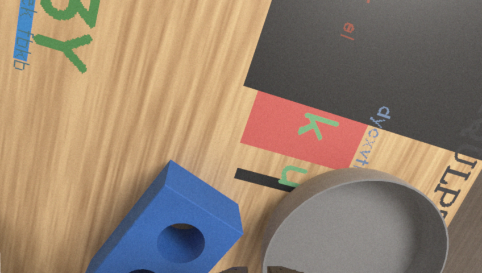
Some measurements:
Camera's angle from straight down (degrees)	20
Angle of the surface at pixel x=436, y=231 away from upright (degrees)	5
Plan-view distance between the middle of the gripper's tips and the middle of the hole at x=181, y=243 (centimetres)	3
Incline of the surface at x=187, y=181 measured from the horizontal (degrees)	90
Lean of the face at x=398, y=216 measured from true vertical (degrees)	90
